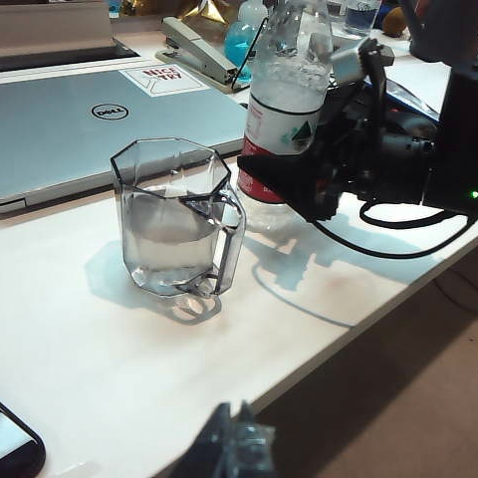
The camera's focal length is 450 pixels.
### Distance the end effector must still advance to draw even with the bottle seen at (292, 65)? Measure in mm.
~291 mm

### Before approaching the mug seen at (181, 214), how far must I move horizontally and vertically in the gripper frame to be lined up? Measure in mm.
left: 56 mm and down: 51 mm

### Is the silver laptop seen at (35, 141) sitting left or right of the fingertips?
left

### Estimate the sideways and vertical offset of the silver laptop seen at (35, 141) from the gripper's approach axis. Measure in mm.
left: 236 mm and down: 55 mm

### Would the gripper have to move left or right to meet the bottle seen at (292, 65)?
right

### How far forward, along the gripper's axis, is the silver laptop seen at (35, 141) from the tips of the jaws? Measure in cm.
~37.8 cm

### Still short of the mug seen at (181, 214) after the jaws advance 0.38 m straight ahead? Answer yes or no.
no

